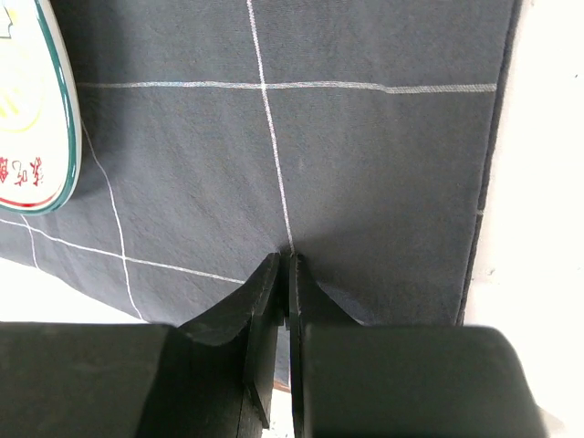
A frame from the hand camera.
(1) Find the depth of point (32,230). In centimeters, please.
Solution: Around 22.7 centimeters.
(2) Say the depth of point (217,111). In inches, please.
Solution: I'd say 4.8 inches.
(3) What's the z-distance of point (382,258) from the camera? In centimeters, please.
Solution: The depth is 11.7 centimeters.
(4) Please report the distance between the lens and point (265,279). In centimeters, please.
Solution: Its depth is about 11.5 centimeters.
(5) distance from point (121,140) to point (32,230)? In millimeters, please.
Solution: 133 millimeters
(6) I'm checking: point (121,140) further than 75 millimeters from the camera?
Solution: Yes.
